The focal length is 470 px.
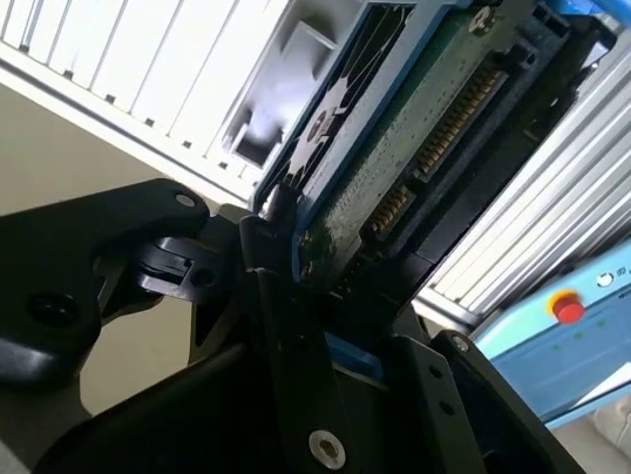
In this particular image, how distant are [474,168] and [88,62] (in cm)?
42.4

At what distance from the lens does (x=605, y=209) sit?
1.666 feet

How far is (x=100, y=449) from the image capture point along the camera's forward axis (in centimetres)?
5.7

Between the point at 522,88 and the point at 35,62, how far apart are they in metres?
0.456

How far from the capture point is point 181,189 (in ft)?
0.376

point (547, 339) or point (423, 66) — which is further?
point (547, 339)

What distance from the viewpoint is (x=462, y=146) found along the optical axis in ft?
0.323

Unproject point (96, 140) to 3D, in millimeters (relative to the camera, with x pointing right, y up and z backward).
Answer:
(-603, 267, -1257)

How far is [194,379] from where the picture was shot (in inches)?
2.98

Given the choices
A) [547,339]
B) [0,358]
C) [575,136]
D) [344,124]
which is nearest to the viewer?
[0,358]

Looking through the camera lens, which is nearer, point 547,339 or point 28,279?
point 28,279

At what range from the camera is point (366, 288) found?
10.9cm

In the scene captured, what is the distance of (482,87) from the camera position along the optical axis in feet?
0.313

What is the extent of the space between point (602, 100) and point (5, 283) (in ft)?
1.695

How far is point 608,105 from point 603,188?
8.9 cm

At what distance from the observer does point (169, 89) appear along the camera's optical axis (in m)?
0.431

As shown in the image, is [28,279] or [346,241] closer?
[28,279]

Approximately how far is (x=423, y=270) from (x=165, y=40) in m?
0.387

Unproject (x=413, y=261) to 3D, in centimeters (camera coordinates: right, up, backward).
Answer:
(2.2, -0.6, -10.7)

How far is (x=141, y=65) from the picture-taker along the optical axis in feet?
1.376

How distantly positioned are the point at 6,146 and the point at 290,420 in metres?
1.496

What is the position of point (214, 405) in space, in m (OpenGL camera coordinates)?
(-0.016, -0.027, -0.073)

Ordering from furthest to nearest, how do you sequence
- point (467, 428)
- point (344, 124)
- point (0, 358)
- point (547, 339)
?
point (547, 339) > point (344, 124) > point (467, 428) > point (0, 358)
